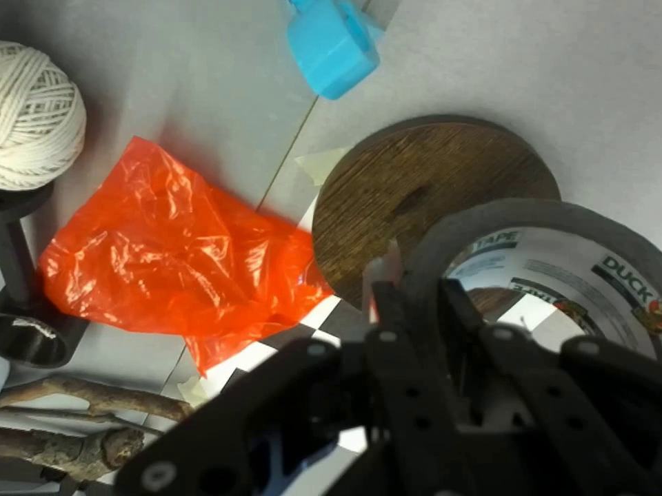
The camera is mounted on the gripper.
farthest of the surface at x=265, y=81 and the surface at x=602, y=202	The surface at x=602, y=202.
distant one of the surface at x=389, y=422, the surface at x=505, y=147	The surface at x=505, y=147.
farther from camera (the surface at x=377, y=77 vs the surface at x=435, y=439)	The surface at x=377, y=77.
